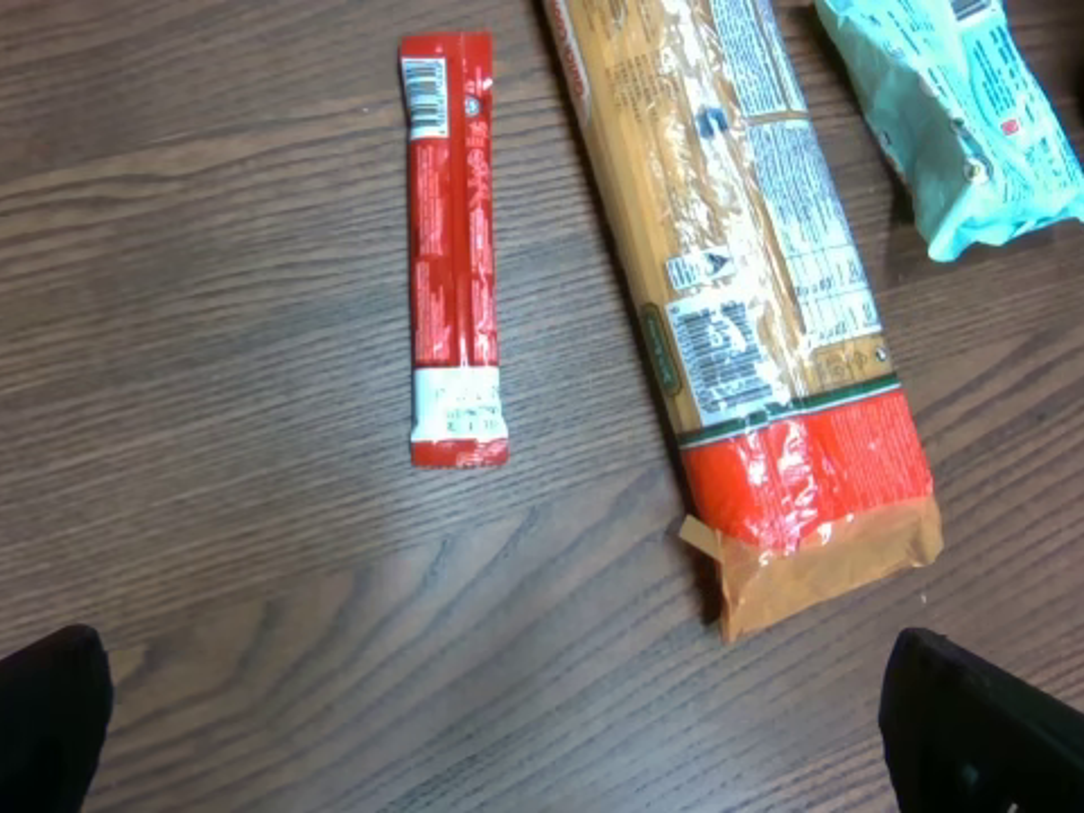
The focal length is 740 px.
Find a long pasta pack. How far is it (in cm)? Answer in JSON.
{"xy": [807, 470], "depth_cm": 24.5}
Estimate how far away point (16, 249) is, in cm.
24.4
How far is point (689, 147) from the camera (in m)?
0.251
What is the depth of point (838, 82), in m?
0.300
